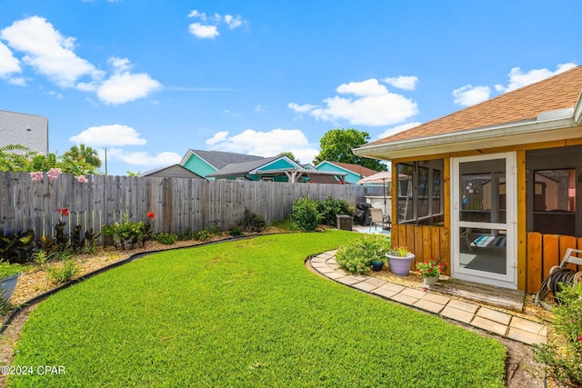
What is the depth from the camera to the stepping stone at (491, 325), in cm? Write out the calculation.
Opposite edges: (472, 320), (506, 331)
Real span across the line of sight ~ 37.9 cm
Span in pixels = sqrt((506 - 472)**2 + (331 - 320)**2) = 36 px
Focal length ~ 260 px
Distance from the camera = focal length * real span / span in pixels = 260 * 37.9 / 36 = 273.7 cm
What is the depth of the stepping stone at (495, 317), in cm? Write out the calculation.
Opposite edges: (478, 311), (510, 320)
Real span across the line of sight ~ 38.5 cm
Span in pixels = sqrt((510 - 478)**2 + (320 - 311)**2) = 33 px
Distance from the camera = focal length * real span / span in pixels = 260 * 38.5 / 33 = 303.3 cm
